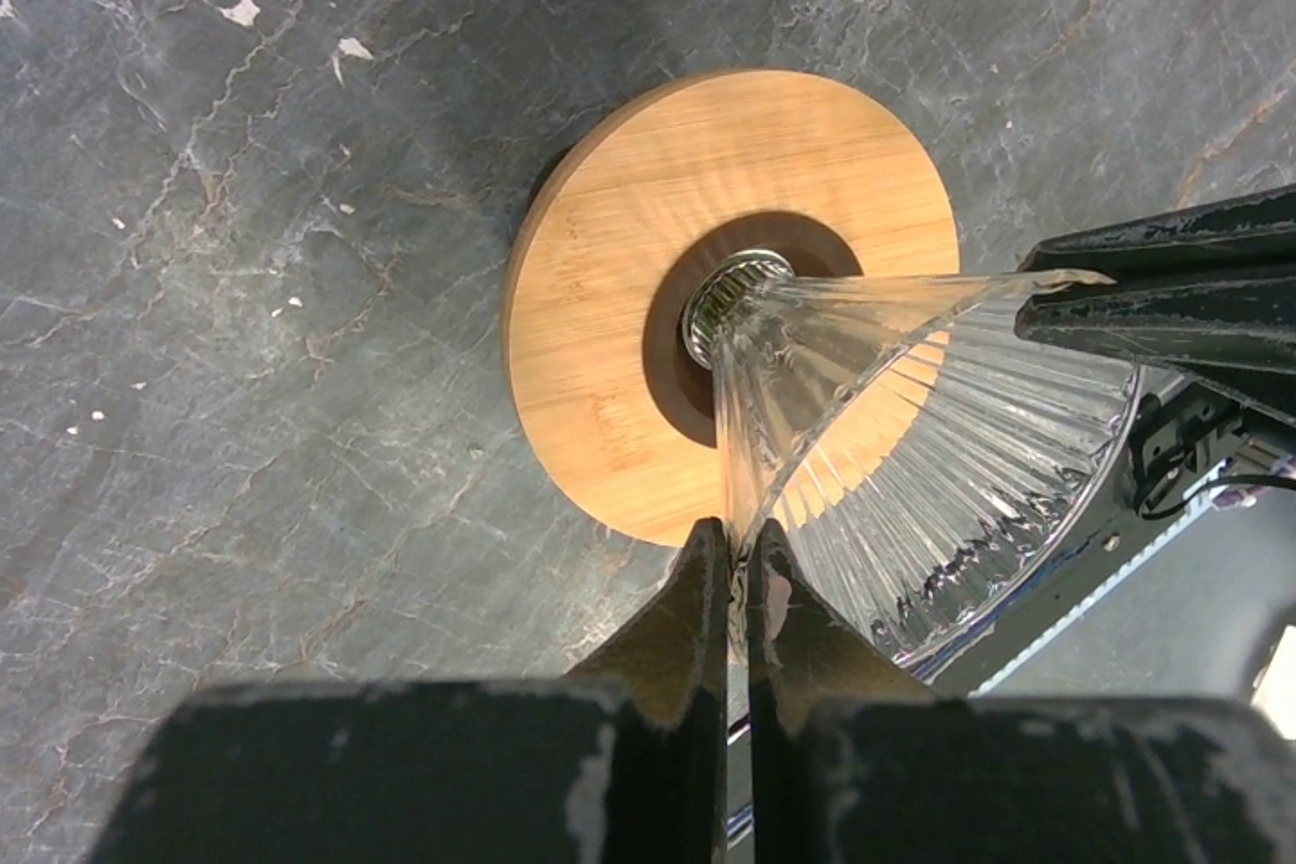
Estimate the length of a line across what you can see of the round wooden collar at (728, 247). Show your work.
Actual span ~ 10.9 cm
Endpoints: (532, 449), (872, 99)
Span in pixels = sqrt((872 - 532)**2 + (449 - 99)**2) = 488 px
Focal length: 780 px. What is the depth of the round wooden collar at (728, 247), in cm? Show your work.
Depth = focal length * actual span / span in pixels = 780 * 10.9 / 488 = 17.4 cm
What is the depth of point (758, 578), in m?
0.11
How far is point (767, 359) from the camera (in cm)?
14.4
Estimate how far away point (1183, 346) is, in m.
0.12
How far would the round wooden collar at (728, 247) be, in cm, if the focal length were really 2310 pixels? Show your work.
Depth = focal length * actual span / span in pixels = 2310 * 10.9 / 488 = 51.6 cm
